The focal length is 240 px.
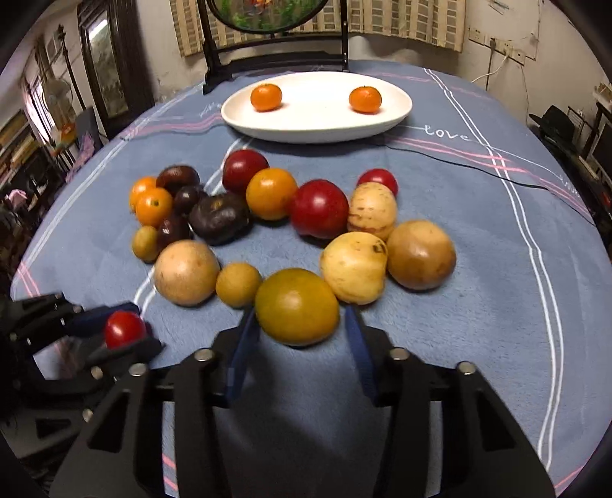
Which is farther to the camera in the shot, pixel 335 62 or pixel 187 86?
pixel 187 86

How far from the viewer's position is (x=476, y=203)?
167mm

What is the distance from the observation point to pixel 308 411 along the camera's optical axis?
96 mm

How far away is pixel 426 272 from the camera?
0.114m

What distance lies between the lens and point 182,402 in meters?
0.051

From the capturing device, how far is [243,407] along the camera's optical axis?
98 mm

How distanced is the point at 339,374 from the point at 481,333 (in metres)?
0.092

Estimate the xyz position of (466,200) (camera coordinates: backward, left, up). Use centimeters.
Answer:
(-17.0, -14.6, 4.4)

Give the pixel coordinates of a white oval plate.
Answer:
(317, 122)

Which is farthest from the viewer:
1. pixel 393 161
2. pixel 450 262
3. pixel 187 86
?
pixel 187 86

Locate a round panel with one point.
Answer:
(267, 14)

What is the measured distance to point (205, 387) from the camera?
0.202ft

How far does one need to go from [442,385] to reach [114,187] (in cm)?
39.0

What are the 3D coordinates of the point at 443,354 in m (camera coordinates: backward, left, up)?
(-0.105, -0.078, -0.058)

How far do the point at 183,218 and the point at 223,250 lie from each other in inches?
1.66

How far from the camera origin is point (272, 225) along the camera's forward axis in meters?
0.171

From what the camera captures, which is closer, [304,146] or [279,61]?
[304,146]

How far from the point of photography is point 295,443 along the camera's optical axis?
0.279ft

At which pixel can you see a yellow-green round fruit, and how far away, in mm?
(296, 305), 100 mm

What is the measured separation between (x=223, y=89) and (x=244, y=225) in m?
0.464
